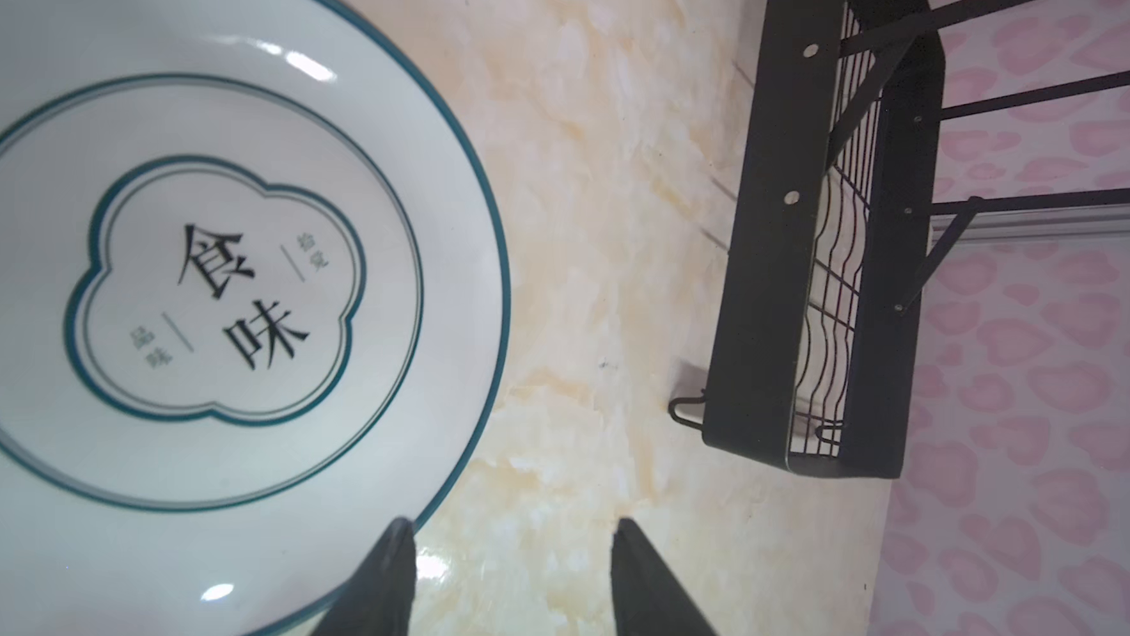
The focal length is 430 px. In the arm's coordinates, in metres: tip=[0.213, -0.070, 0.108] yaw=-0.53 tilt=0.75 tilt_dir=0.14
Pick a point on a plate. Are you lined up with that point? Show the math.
Plate: pixel (192, 114)
Where the gripper would land, going straight down: (361, 430)
Gap right in the picture ≈ -0.053 m
Gap up in the picture ≈ 0.104 m
Picture right, in the arm's axes = (cos(yaw), sin(yaw)) = (cos(-0.53), sin(-0.53)) = (0.863, -0.506)
Picture up, in the arm's axes = (-sin(yaw), cos(yaw)) = (0.506, 0.863)
Move = gap right * picture right + gap up * picture up = -0.053 * (0.863, -0.506) + 0.104 * (0.506, 0.863) = (0.007, 0.117) m
Target = tip + move = (0.213, -0.070) + (0.007, 0.117) = (0.220, 0.047) m
Length of the move = sqrt(0.007^2 + 0.117^2) = 0.117 m
Lined up (within 0.02 m)? 0.117 >= 0.02, so no
